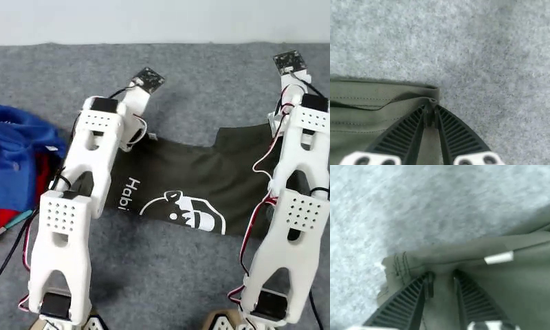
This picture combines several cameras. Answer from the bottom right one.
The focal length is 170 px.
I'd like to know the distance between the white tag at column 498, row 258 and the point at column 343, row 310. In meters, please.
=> 0.13 meters
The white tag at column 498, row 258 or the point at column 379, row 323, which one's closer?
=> The point at column 379, row 323
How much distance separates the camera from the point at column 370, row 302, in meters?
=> 0.13 meters
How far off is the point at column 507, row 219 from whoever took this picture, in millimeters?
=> 111 millimeters
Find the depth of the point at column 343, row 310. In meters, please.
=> 0.14 meters
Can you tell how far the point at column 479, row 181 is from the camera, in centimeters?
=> 11 centimeters
